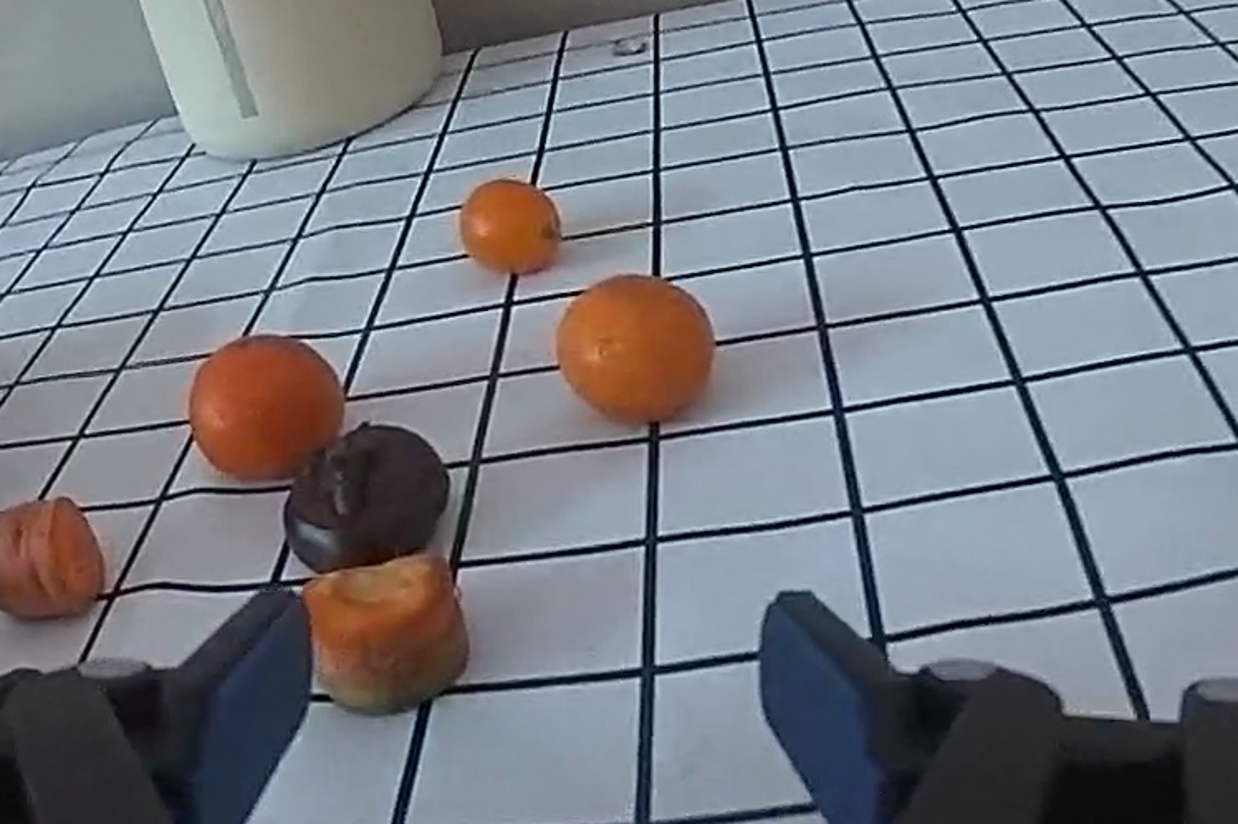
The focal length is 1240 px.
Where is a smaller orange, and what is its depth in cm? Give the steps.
Location: (636, 346)
Edge pixels: (572, 304), (703, 391)
Size in the image = √((703 − 572)² + (391 − 304)²) = 157 px
True size ≈ 4.0 cm
Depth = focal length × true size / size in the image = 1240 × 4.0 / 157 = 31.6 cm
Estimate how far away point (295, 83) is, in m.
0.53
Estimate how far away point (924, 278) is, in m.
0.34
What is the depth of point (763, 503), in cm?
27.9
